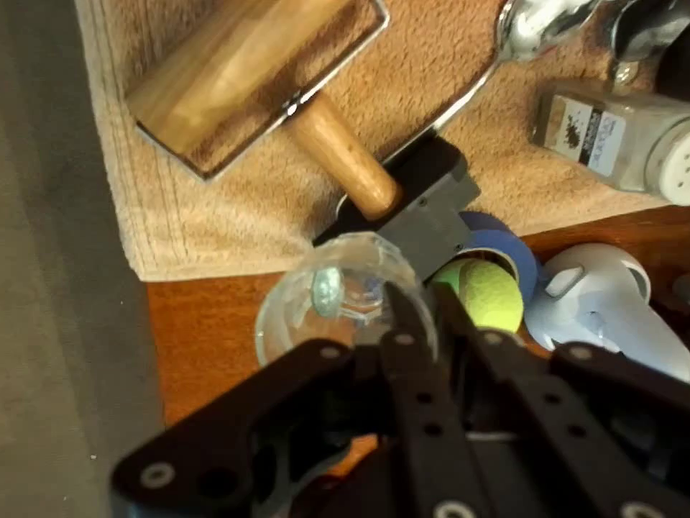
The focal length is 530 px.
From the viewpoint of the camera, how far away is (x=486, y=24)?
29.4cm

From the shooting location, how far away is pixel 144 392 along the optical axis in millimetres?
1282

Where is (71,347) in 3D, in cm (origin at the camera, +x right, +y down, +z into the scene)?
(-61.8, 20.1, 116.2)

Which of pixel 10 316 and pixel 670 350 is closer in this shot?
pixel 670 350

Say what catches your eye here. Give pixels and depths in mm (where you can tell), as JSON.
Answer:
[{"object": "wooden roller", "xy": [230, 71], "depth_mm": 236}, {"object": "white controller", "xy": [604, 309], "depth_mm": 360}, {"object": "cup", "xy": [293, 316]}, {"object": "tennis ball", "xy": [487, 293], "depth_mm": 335}]

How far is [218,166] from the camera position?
0.899 ft

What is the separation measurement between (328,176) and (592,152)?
144 mm

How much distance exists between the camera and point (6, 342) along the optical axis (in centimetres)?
111.1

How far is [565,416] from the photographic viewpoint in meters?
0.09

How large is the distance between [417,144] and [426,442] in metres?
0.25

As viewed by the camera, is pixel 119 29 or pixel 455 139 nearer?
pixel 119 29

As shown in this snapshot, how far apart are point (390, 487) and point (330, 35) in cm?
23.4

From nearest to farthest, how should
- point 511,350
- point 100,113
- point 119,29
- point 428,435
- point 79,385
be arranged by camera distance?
point 428,435 < point 511,350 < point 119,29 < point 100,113 < point 79,385

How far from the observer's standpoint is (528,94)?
324mm

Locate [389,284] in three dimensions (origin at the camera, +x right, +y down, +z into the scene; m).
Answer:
(0.014, 0.008, 0.163)

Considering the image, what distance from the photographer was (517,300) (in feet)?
1.12

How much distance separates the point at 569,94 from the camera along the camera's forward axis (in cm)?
30.3

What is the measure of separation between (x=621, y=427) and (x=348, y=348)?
60 millimetres
